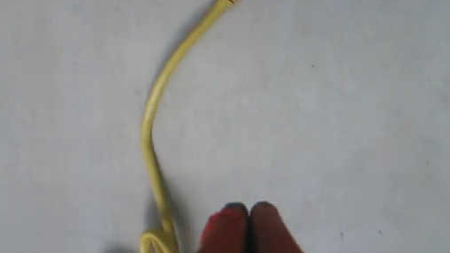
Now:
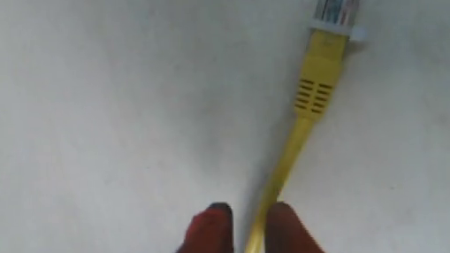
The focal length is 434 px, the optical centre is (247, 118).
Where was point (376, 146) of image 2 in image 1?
[259, 35]
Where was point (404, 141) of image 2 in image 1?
[277, 37]
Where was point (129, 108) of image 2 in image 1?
out of view
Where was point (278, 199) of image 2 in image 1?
[189, 53]
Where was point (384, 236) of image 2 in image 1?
[247, 92]
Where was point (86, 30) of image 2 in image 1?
out of view
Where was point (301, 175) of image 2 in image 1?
[208, 41]
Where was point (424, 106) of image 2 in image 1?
[295, 18]
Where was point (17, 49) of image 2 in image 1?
out of view
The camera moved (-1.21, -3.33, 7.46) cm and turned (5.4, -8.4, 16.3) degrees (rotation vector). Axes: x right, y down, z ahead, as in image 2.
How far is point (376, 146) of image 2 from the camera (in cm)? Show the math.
Match in image 1: (259, 35)
Lens distortion: small
With the camera's turn undone = (259, 35) rotated by (-5.4, 8.4, -16.3) degrees = (304, 67)
Disparity in y = 67 - 146 = -79 px
Pixels from centre = 67 - 118 = -51 px
Depth = (focal length * move down - pixels from centre * move ahead) / disparity = (434 * (-3.33) - (-51) * 7.46) / (-79) = (-1445.22 - (-380.46)) / (-79) = -1064.76 / (-79) = 13.5 cm
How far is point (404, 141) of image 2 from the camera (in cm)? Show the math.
Match in image 1: (277, 37)
Lens distortion: small
With the camera's turn undone = (277, 37) rotated by (-5.4, 8.4, -16.3) degrees = (322, 63)
Disparity in x = 322 - 404 = -82 px
Pixels from centre = 322 - 247 = 75 px
Depth = (focal length * move right - pixels from centre * move ahead) / disparity = (434 * (-1.21) - 75 * 7.46) / (-82) = (-525.14 - 559.5) / (-82) = -1084.64 / (-82) = 13.2 cm
